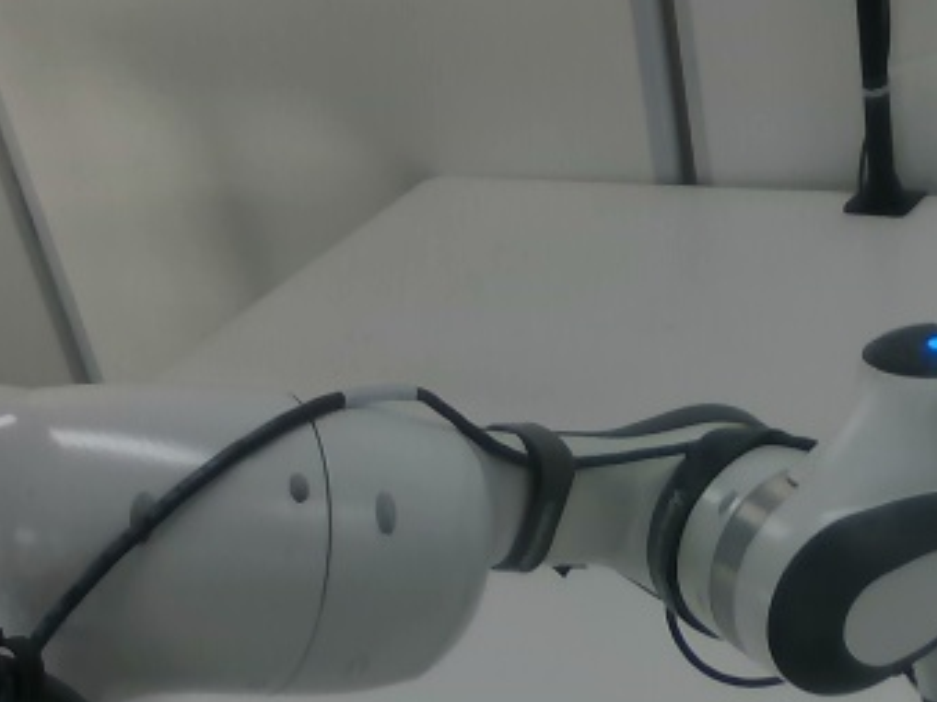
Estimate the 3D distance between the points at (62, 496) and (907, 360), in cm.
36.3
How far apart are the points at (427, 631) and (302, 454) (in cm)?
7.7
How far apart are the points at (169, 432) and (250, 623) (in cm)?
6.7
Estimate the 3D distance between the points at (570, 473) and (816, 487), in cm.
11.2
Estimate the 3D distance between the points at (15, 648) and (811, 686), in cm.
34.0
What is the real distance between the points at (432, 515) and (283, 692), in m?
0.082
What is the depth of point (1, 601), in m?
0.519
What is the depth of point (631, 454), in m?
0.776
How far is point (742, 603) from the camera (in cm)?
71.9
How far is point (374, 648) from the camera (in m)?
0.581
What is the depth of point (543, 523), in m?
0.747
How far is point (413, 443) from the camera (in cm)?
59.4
